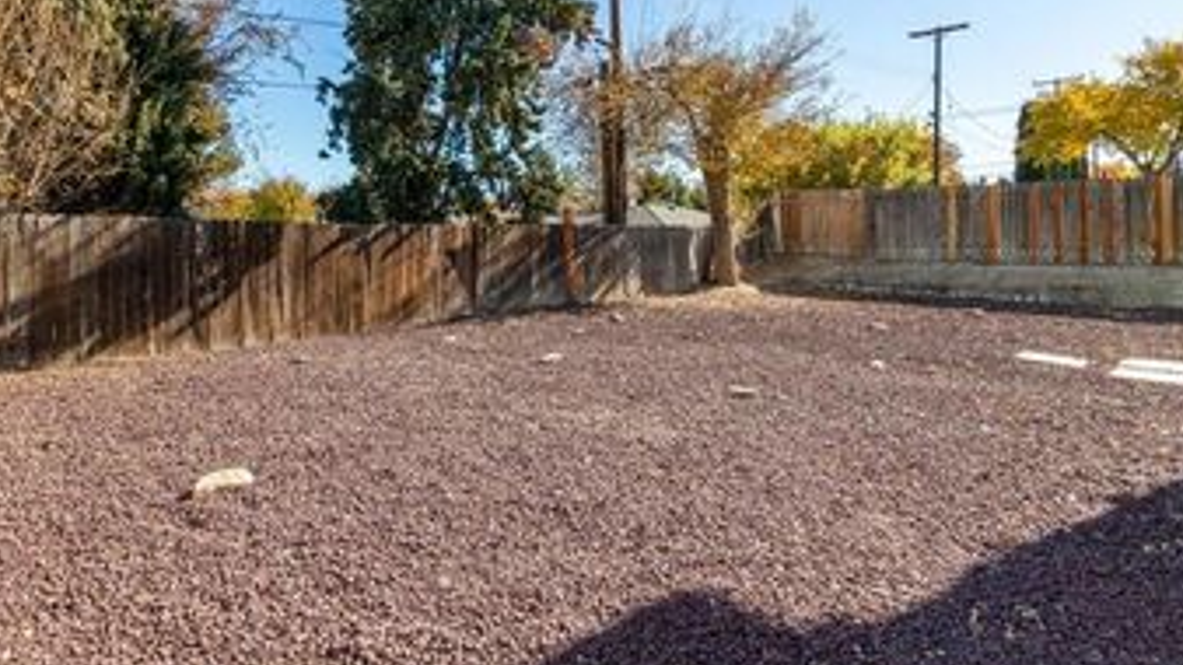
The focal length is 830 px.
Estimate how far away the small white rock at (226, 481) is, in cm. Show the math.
Edge pixels: (191, 486), (254, 474)
True span ~ 29.0 cm
Apparent span = sqrt((254 - 191)**2 + (486 - 474)**2) = 64 px
Distance from the camera = focal length * true span / apparent span = 830 * 29.0 / 64 = 376.1 cm
